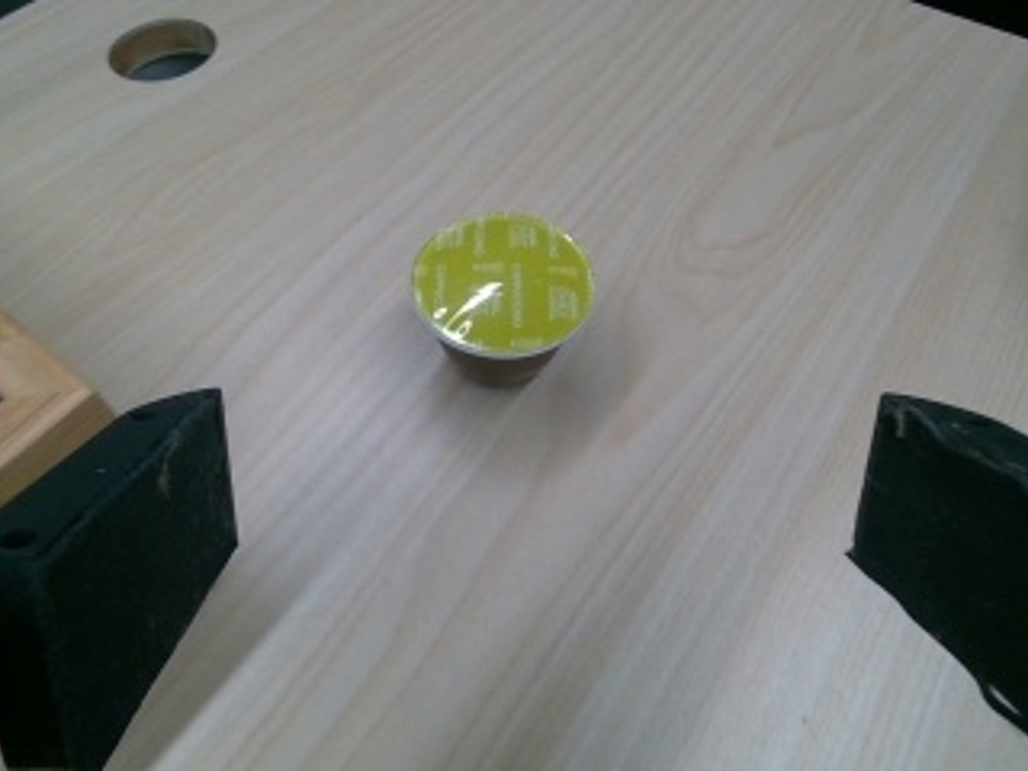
object width the yellow capsule lid at (502, 281): 5.1 centimeters
camera depth of the yellow capsule lid at (502, 281): 20.1 centimeters
